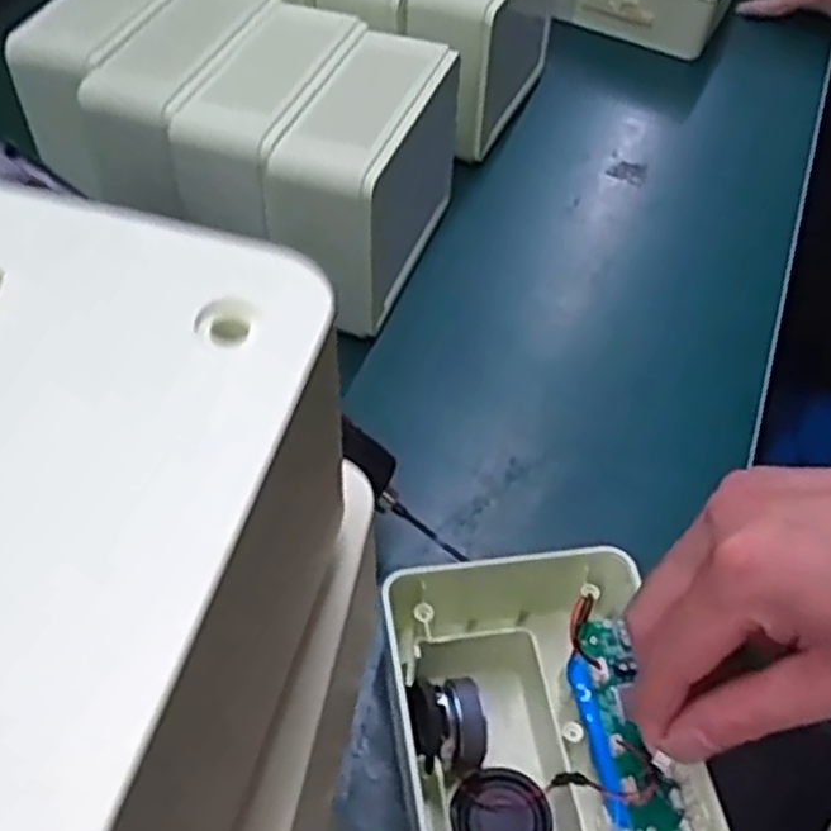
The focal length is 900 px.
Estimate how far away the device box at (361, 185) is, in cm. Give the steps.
Edges: (454, 52), (329, 282)
Actual size ≈ 14.3 cm
Size in pixels = √((454 − 329)² + (282 − 52)²) = 262 px
Depth = focal length × actual size / size in pixels = 900 × 14.3 / 262 = 49.1 cm
